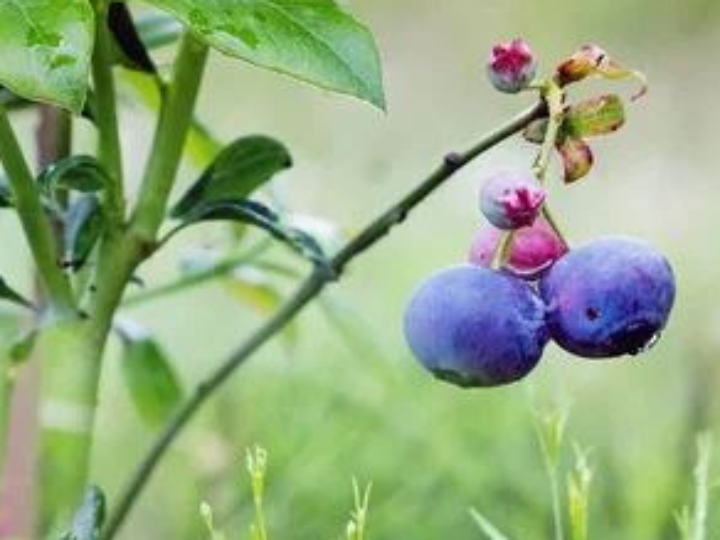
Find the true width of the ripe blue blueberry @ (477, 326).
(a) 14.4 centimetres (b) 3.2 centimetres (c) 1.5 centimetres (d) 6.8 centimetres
c
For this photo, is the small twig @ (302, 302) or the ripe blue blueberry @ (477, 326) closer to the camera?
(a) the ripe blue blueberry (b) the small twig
a
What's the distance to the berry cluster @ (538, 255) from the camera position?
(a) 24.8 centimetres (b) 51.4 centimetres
a
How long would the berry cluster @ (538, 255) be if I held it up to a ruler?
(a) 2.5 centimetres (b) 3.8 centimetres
b
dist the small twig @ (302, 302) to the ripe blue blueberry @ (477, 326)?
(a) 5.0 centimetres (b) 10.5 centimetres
a
